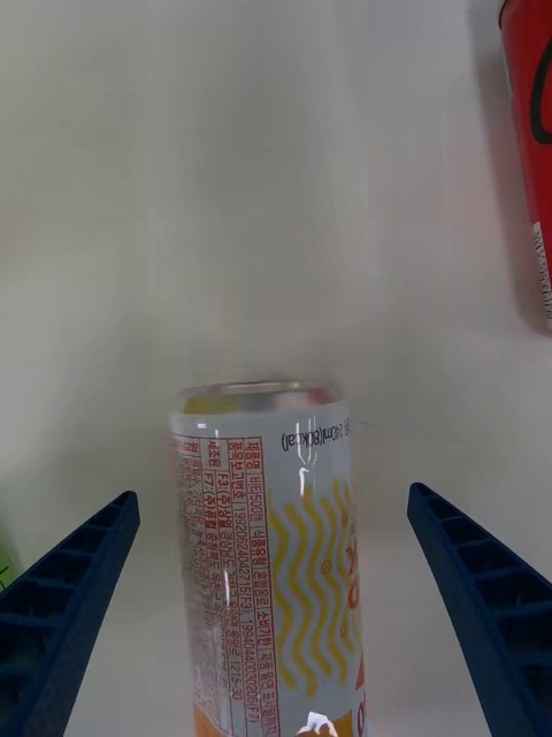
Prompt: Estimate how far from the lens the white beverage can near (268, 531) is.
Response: ~11.0 centimeters

